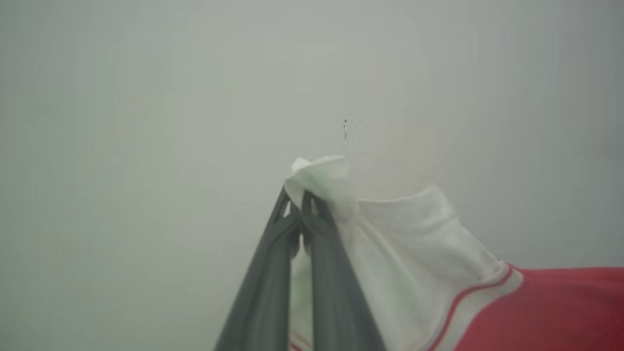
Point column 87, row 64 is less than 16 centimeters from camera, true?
No
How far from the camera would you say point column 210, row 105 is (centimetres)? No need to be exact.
About 38 centimeters
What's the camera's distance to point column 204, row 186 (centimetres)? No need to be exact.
About 38 centimeters
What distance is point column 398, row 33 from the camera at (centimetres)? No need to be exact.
About 43 centimeters
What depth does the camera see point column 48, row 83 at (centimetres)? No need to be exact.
About 33 centimeters
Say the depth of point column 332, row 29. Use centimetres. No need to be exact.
About 41 centimeters
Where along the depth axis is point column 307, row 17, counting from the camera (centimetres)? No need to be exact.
About 40 centimeters
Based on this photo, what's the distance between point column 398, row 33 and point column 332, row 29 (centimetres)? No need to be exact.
About 12 centimeters
